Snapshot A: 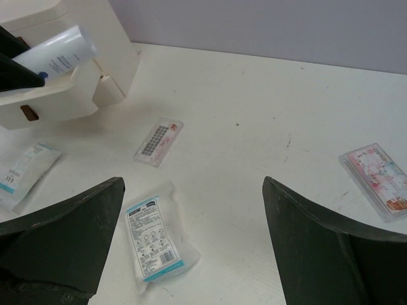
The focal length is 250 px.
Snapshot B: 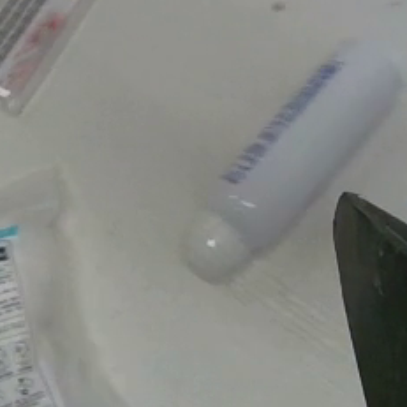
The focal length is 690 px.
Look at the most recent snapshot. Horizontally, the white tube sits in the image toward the right.
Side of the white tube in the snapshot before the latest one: left.
